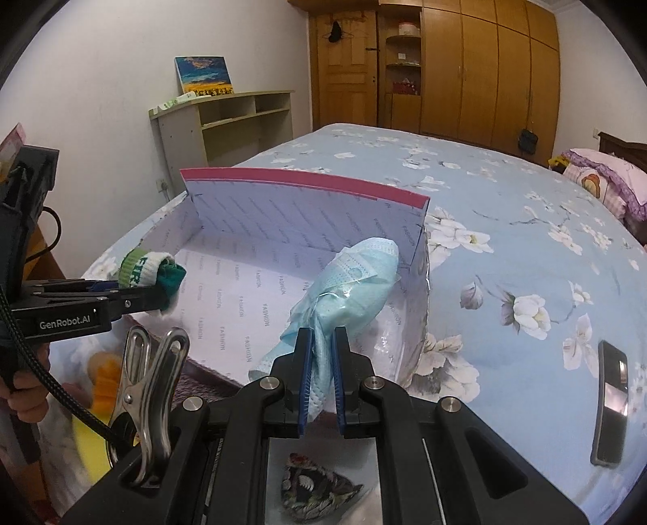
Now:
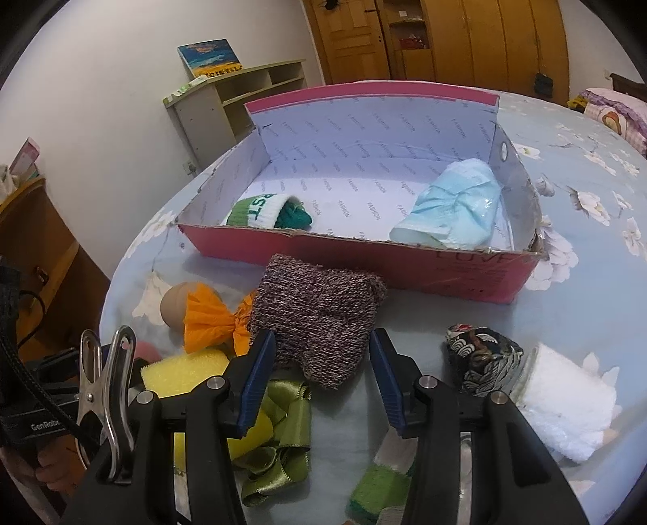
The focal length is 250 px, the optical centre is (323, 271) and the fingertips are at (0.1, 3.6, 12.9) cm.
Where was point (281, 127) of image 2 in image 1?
[210, 199]
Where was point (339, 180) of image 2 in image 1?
[249, 269]
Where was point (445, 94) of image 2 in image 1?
[366, 191]
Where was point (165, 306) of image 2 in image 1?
[89, 368]
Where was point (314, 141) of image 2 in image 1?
[239, 218]
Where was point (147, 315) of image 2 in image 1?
[80, 364]
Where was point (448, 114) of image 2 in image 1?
[369, 213]
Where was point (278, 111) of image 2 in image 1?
[207, 183]
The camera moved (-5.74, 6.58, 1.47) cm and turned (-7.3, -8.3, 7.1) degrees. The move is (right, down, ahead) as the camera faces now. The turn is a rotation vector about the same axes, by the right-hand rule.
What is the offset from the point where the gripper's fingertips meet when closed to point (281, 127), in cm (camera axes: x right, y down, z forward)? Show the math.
In image 1: (210, 199)
Lens distortion: too large to triangulate
Depth by eye ≈ 25.8 cm
Right of the camera ≈ -5.1 cm
Down from the camera ≈ -17.1 cm
Offset = (right, down, depth) - fingertips = (-5.1, -17.1, 25.8) - (0.1, 3.6, 12.9) = (-5.2, -20.7, 12.9) cm
Between the fingers? no
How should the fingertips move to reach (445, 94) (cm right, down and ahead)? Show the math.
In image 1: (366, 191)
Lens distortion: too large to triangulate
Depth by eye ≈ 16.2 cm
Right of the camera ≈ 10.9 cm
Down from the camera ≈ -15.9 cm
Offset = (right, down, depth) - fingertips = (10.9, -15.9, 16.2) - (0.1, 3.6, 12.9) = (10.8, -19.5, 3.3) cm
Between the fingers? no
